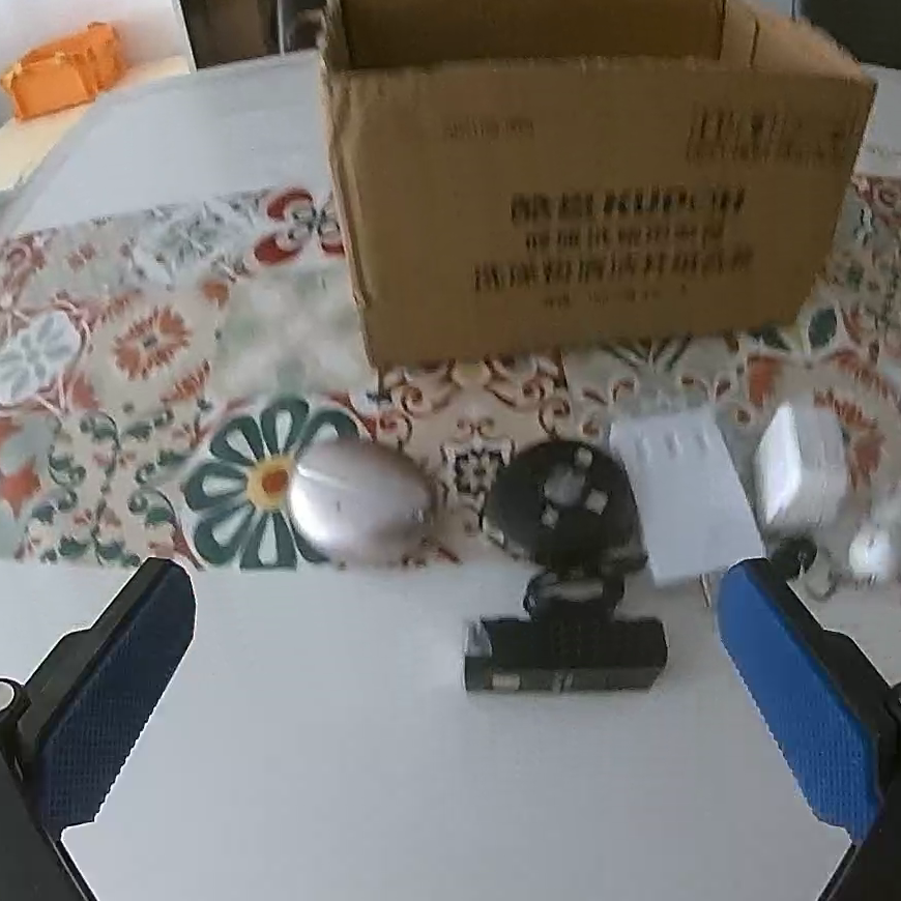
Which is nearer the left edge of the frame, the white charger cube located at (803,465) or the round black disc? the round black disc
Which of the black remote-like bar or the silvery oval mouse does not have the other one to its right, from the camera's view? the black remote-like bar
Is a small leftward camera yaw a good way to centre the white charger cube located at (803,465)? no
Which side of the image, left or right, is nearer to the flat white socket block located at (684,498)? right
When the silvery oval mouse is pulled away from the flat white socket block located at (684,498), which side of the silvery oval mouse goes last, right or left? right
